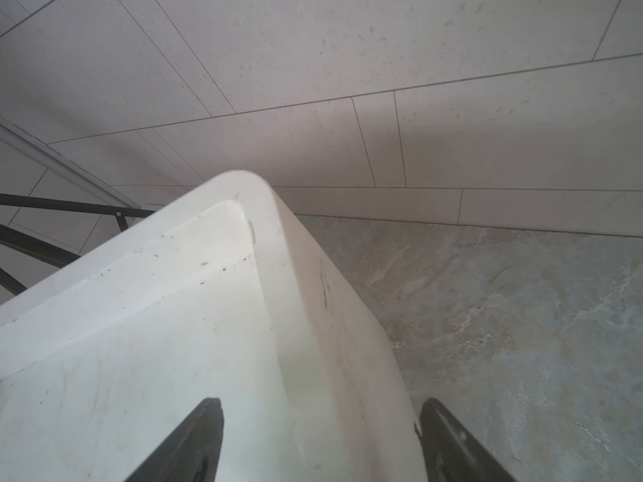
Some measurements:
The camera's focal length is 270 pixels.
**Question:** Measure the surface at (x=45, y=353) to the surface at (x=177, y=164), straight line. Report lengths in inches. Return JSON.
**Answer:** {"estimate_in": 12.4}

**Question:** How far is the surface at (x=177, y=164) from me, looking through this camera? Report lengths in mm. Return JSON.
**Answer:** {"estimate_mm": 437}

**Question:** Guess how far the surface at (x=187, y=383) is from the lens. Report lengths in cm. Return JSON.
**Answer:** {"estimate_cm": 14.6}

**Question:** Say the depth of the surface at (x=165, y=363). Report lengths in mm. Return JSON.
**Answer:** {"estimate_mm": 156}

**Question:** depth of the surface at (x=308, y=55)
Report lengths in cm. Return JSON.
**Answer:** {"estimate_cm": 23.1}

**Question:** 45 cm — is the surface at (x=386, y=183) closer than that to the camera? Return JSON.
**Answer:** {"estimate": true}

